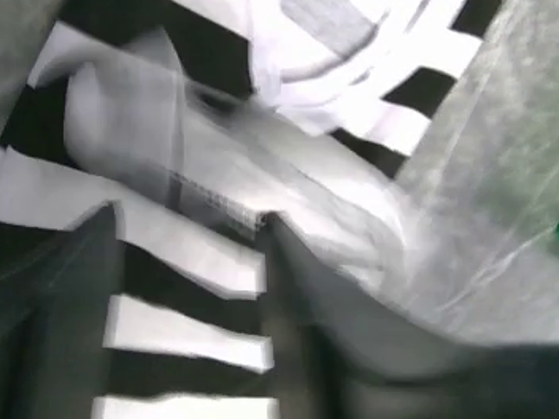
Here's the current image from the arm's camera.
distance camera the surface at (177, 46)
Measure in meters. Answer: About 0.186 meters
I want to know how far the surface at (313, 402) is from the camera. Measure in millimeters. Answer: About 68 millimeters
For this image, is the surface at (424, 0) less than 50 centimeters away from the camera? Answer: Yes
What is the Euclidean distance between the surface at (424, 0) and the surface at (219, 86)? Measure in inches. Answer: About 4.4 inches
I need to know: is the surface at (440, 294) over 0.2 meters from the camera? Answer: Yes
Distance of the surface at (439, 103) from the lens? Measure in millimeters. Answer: About 291 millimeters
